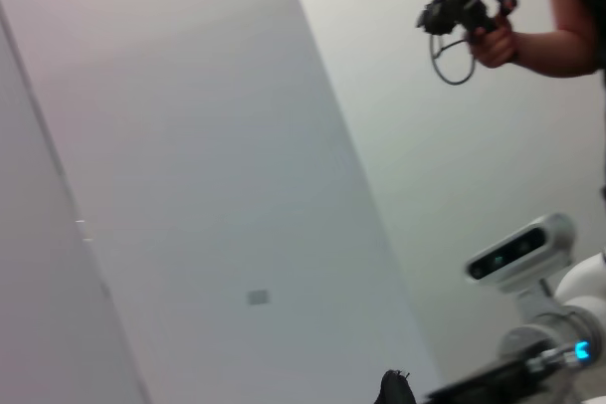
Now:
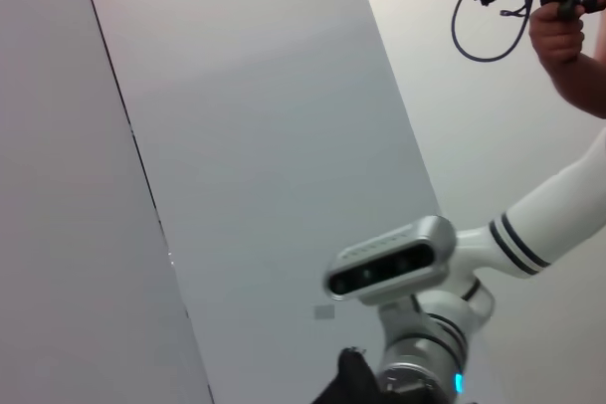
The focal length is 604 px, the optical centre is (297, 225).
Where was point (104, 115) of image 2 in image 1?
[5, 100]
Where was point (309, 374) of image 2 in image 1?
[246, 361]
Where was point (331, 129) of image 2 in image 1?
[256, 109]
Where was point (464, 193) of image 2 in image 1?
[382, 155]
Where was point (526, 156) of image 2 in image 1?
[440, 116]
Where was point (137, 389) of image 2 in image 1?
[67, 398]
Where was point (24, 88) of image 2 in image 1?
out of view
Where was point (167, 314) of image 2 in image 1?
[92, 313]
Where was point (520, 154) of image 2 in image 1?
[434, 115]
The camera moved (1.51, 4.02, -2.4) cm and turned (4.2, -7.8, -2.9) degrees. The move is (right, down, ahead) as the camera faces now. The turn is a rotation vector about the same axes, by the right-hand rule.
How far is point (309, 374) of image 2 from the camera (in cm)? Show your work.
In image 1: (246, 361)
Lens distortion: small
With the camera's turn undone = (246, 361) rotated by (-4.2, 7.8, 2.9) degrees = (320, 407)
Disparity in y = 407 - 374 = 33 px
Pixels from centre = 407 - 225 = 182 px
Depth = (focal length * move down - pixels from centre * move ahead) / disparity = (604 * 4.02 - 182 * (-2.4)) / 33 = (2428.08 - (-436.8)) / 33 = 2864.88 / 33 = 86.8 cm
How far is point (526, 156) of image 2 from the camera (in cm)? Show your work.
In image 1: (440, 116)
Lens distortion: small
With the camera's turn undone = (440, 116) rotated by (-4.2, 7.8, 2.9) degrees = (533, 167)
Disparity in y = 167 - 156 = 11 px
Pixels from centre = 167 - 225 = -58 px
Depth = (focal length * move down - pixels from centre * move ahead) / disparity = (604 * 4.02 - (-58) * (-2.4)) / 11 = (2428.08 - 139.2) / 11 = 2288.88 / 11 = 208.1 cm
